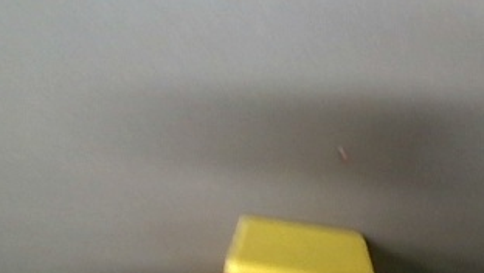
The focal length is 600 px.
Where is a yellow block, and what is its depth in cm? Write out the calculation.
Location: (269, 250)
Edge pixels: (230, 246), (370, 265)
Size in pixels = sqrt((370 - 230)**2 + (265 - 246)**2) = 141 px
Real size ~ 5.2 cm
Distance = focal length * real size / size in pixels = 600 * 5.2 / 141 = 22.1 cm
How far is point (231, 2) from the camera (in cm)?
23.0
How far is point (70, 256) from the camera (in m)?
0.249
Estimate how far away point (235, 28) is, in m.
0.232
